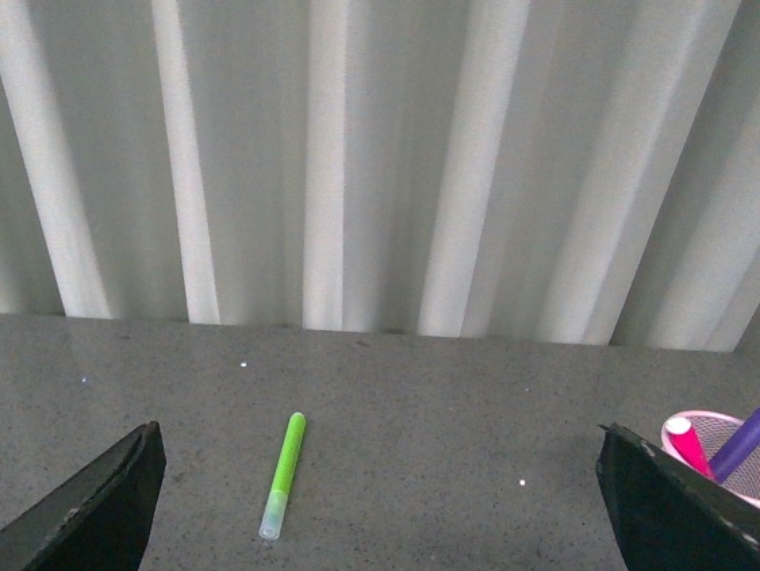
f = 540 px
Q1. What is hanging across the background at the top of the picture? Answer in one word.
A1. Curtain

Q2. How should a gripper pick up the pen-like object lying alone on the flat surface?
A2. Close the jaws gently across the middle of its barrel and lift it straight up.

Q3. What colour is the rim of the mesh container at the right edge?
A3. The rim of the mesh container is pink.

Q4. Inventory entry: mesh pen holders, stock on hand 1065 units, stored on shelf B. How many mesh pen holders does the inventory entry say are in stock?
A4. The entry lists 1065 units in stock.

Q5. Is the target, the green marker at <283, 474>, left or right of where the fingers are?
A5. Left

